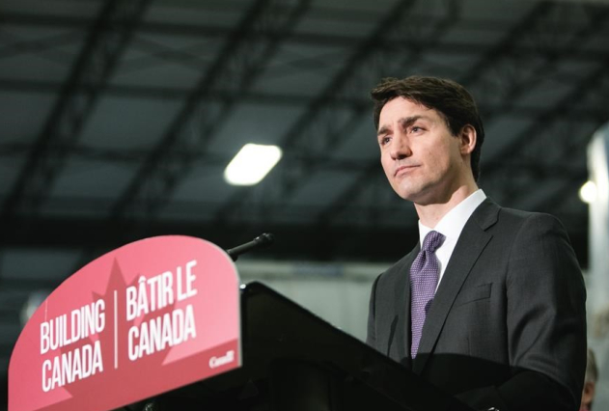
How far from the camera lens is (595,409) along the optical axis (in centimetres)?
1008

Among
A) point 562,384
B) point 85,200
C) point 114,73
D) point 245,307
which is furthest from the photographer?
point 85,200

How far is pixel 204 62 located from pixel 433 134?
13127 mm

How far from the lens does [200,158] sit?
57.3 ft

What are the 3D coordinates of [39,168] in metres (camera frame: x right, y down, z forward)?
(-4.06, -0.57, 17.25)

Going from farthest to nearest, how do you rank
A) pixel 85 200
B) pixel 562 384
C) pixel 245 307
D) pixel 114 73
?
1. pixel 85 200
2. pixel 114 73
3. pixel 562 384
4. pixel 245 307

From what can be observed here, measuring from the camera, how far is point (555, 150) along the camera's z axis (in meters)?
19.5

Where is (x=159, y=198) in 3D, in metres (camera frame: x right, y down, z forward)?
(-2.37, -0.12, 18.47)

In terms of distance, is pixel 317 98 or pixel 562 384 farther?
pixel 317 98

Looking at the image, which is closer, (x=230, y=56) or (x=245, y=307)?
(x=245, y=307)

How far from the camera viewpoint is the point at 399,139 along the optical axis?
2387mm

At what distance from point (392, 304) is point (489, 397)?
0.54m

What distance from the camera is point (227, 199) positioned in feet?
63.9

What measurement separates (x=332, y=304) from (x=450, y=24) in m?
3.90

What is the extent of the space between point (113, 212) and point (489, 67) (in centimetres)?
692

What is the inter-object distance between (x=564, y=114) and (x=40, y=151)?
27.3 ft

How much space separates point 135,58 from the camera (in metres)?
14.9

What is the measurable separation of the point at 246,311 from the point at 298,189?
17.9 meters

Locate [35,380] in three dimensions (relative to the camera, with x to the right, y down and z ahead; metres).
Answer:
(-0.47, 0.30, 1.95)

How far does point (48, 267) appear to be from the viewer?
20917 mm

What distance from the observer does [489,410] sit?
1933 millimetres

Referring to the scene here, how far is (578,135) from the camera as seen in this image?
752 inches

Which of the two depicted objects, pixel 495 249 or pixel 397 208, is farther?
pixel 397 208
